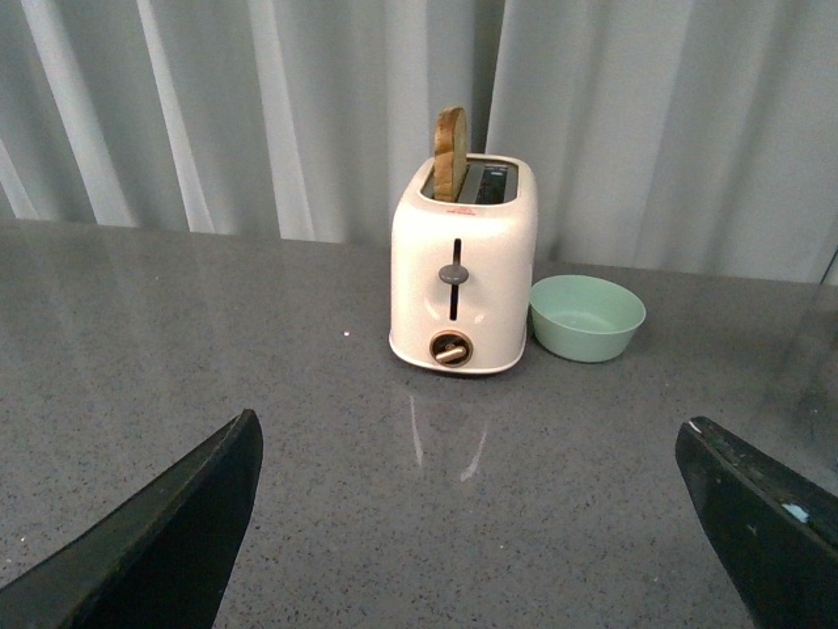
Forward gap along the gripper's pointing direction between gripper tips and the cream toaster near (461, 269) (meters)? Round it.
0.31 m
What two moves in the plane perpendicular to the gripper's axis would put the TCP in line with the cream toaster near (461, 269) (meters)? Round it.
right: 0.03 m; down: 0.11 m
